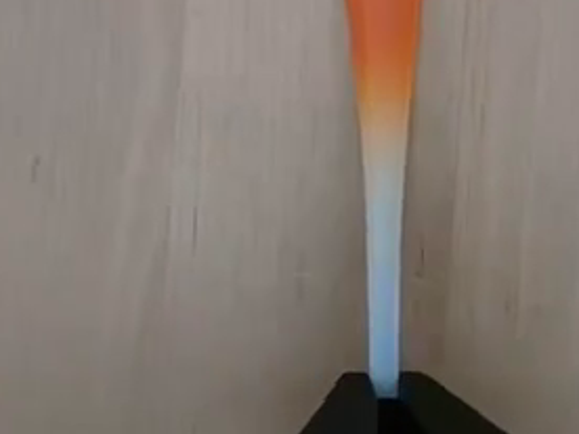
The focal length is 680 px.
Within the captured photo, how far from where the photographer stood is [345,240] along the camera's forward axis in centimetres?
9.6

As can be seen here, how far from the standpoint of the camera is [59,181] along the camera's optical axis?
102 millimetres

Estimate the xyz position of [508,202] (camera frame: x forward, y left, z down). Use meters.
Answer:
(0.094, -0.030, -0.002)

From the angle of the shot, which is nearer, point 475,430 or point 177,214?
point 475,430

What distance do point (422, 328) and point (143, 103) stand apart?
5.2cm

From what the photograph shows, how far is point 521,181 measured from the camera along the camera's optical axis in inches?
3.69

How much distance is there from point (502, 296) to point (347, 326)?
2.2 centimetres

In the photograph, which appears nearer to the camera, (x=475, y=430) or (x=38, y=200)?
(x=475, y=430)

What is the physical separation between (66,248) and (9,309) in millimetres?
13

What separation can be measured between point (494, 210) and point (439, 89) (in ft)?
0.061

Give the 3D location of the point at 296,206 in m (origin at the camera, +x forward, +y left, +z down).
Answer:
(0.098, -0.001, -0.001)

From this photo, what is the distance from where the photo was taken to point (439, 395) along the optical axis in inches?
3.61

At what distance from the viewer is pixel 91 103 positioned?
0.102 m

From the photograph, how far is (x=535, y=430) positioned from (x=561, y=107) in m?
0.045

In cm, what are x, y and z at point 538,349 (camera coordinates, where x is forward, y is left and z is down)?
(9.2, -3.5, 1.8)

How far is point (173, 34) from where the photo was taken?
101mm

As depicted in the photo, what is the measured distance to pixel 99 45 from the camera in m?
0.103

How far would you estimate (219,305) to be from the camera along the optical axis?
9.8cm

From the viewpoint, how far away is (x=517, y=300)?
3.65 inches

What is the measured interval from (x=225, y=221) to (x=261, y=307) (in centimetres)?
1.3
